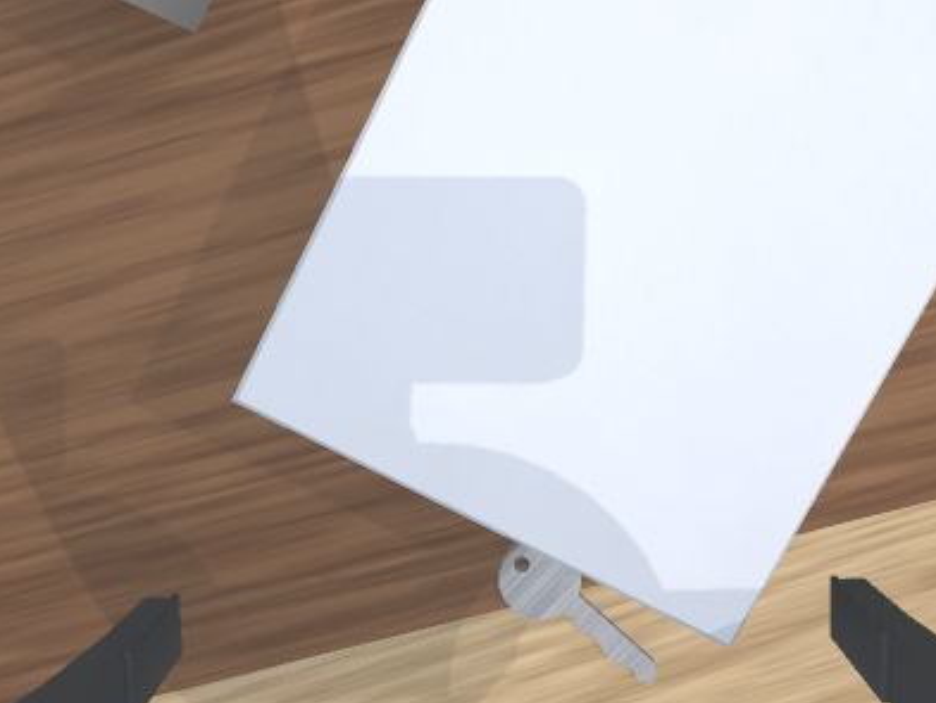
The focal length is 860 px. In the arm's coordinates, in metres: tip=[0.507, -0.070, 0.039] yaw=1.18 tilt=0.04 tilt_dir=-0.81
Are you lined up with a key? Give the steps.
Key: at (563, 596)
Going straight down, the gripper lands at: (504, 427)
Offset right in the image ≈ 0.013 m
Offset up in the image ≈ -0.042 m
Image right, in the arm's axes = (cos(yaw), sin(yaw)) = (cos(1.18), sin(1.18)) = (0.381, 0.925)
Image up, in the arm's axes = (-sin(yaw), cos(yaw)) = (-0.925, 0.381)
Move = offset right · image right + offset up · image up = 0.013 · (0.381, 0.925) + (-0.042) · (-0.925, 0.381) = (0.044, -0.004) m
New position = tip + move = (0.507, -0.070) + (0.044, -0.004) = (0.551, -0.074) m
Length of the move = √(0.044² + (-0.004)²) = 0.044 m
Lined up (within 0.02 m)? 0.044 ≥ 0.02, so no
